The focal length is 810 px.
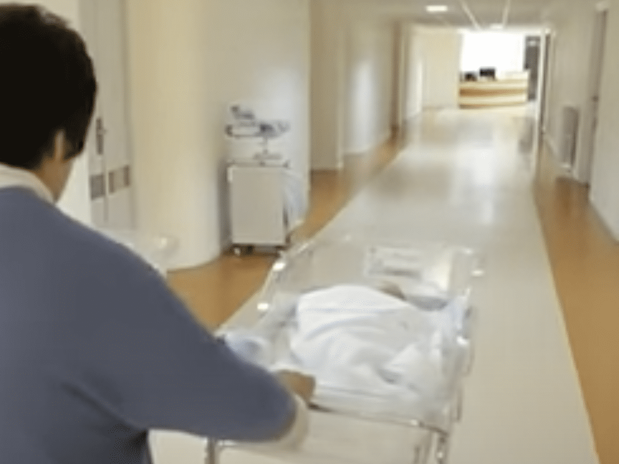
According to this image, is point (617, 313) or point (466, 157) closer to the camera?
point (617, 313)

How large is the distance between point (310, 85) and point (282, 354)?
8.91 meters

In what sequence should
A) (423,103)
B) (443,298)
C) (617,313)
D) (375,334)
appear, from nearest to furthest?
1. (375,334)
2. (443,298)
3. (617,313)
4. (423,103)

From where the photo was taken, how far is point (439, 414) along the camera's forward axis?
1.55 metres

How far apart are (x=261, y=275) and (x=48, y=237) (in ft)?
16.0

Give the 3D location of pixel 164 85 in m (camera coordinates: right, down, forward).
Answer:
(-1.03, -1.03, 5.66)

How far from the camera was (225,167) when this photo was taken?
20.9 ft

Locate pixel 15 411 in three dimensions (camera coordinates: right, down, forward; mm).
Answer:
(-336, 206, 895)

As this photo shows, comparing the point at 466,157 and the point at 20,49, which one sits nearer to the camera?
the point at 20,49

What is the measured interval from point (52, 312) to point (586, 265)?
19.0 ft

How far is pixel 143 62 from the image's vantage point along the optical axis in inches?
221

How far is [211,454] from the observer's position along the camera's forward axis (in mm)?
1793

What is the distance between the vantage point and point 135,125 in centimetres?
567

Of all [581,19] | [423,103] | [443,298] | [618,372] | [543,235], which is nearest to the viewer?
[443,298]

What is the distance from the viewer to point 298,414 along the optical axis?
3.74 ft

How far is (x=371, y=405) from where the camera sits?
1.56 metres

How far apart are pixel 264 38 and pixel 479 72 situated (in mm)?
19701

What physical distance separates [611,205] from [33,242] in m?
7.03

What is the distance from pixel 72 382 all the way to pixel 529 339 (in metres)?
4.02

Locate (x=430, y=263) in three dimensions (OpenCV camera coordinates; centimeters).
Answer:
(34, 9, 244)

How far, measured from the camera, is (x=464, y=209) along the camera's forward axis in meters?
8.22

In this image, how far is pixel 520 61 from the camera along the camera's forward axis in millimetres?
26446

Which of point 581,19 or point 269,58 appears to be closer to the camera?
point 269,58
